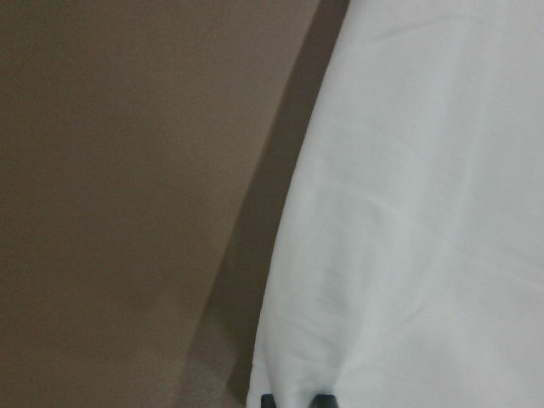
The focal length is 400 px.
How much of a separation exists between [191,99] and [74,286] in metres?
0.084

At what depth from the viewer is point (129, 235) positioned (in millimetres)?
152

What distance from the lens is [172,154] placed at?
6.08 inches

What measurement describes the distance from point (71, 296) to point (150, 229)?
0.037 metres

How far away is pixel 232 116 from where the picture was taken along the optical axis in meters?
0.160

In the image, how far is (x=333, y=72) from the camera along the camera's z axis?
16.4cm

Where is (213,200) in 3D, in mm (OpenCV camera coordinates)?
(-24, -3, 160)

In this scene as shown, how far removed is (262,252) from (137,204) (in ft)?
0.176

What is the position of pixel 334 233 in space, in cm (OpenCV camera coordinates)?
(2.5, 1.1, 15.7)

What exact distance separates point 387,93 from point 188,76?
84 millimetres

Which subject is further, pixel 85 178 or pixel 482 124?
pixel 482 124

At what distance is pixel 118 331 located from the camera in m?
0.153

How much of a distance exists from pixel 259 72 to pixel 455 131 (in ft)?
0.314

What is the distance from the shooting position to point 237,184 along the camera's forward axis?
0.531 feet

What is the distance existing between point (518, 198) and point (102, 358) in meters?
0.204

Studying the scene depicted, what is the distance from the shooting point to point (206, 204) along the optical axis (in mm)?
159

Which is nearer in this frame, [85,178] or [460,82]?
[85,178]

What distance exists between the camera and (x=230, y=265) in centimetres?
16.3

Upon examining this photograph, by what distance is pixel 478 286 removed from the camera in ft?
0.632

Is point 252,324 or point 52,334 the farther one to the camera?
point 252,324

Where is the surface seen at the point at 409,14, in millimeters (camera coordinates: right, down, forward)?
(60, -85, 173)
